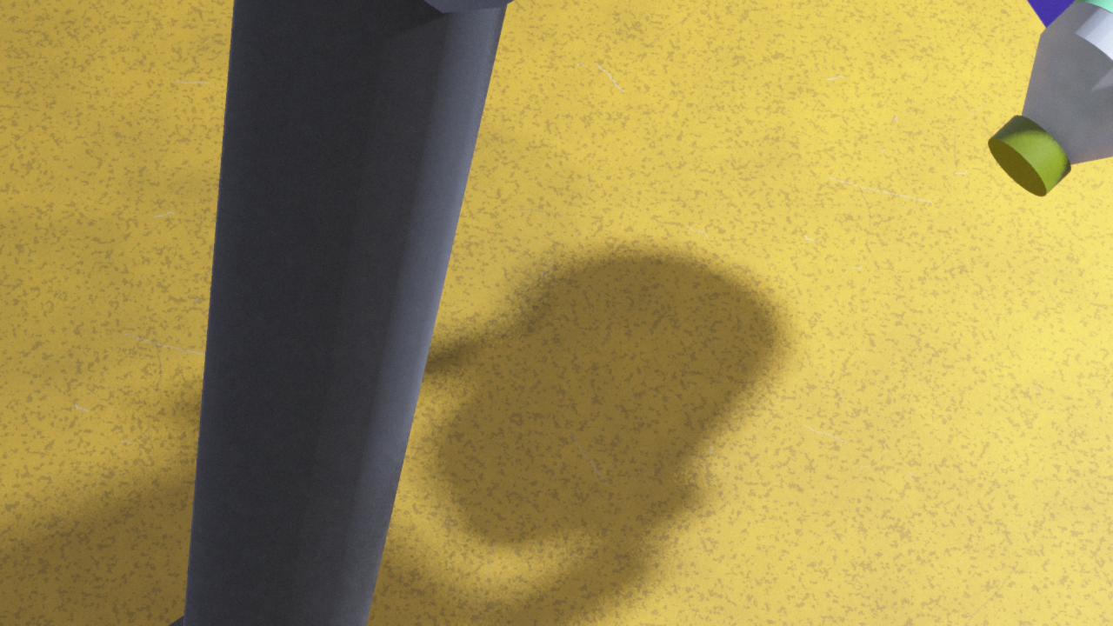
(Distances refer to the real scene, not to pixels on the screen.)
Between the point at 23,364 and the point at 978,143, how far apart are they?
49.1cm

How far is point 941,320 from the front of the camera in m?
0.893

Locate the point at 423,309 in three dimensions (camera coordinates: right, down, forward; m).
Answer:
(-0.028, -0.001, 0.386)

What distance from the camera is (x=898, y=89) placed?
98.1 cm

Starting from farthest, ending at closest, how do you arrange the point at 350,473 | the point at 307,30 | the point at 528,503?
1. the point at 528,503
2. the point at 350,473
3. the point at 307,30

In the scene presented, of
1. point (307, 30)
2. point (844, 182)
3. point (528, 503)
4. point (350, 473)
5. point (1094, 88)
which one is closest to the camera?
point (307, 30)

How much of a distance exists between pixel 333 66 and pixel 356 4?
15mm

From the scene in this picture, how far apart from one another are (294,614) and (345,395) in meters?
0.090

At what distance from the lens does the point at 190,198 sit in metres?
0.884

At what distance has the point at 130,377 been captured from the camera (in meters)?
0.822

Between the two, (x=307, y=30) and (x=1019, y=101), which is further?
(x=1019, y=101)

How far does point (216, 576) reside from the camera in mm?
457

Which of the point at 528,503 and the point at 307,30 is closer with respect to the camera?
the point at 307,30

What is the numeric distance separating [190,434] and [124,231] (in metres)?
0.117

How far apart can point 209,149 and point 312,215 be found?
57.1 cm

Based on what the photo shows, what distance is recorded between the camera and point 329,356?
0.381 m

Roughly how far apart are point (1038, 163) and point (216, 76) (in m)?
0.432

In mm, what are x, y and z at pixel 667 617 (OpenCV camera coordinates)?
(47, 129, 782)

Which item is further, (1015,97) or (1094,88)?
(1015,97)

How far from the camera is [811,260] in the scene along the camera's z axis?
906 mm

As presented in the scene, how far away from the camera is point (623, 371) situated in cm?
85.4

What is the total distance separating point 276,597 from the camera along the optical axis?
454mm

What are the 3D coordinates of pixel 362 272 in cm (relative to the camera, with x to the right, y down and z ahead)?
(-3.8, -0.8, 36.3)
